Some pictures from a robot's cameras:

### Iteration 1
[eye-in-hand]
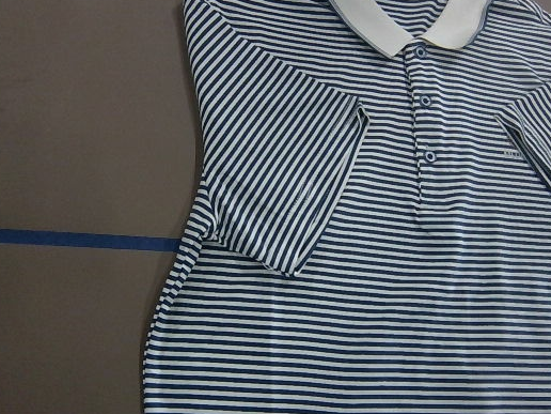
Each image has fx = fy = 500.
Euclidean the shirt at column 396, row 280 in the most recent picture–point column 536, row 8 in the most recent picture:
12.9 inches

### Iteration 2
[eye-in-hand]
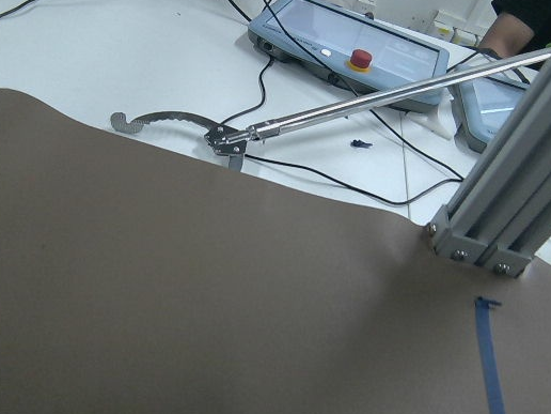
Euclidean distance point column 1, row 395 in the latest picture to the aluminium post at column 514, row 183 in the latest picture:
12.1 inches
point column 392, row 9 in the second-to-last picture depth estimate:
18.6 inches
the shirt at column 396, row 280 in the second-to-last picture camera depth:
15.3 inches
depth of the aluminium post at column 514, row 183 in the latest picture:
12.4 inches
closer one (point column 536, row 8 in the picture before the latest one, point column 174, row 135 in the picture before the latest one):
Point column 174, row 135 in the picture before the latest one
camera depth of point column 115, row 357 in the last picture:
9.7 inches
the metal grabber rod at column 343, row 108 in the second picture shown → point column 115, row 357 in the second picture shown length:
18.0 inches
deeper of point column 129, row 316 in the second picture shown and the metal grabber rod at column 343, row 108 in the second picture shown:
The metal grabber rod at column 343, row 108 in the second picture shown
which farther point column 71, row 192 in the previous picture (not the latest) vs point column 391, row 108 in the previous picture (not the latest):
Point column 391, row 108 in the previous picture (not the latest)
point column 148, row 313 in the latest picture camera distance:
10.6 inches
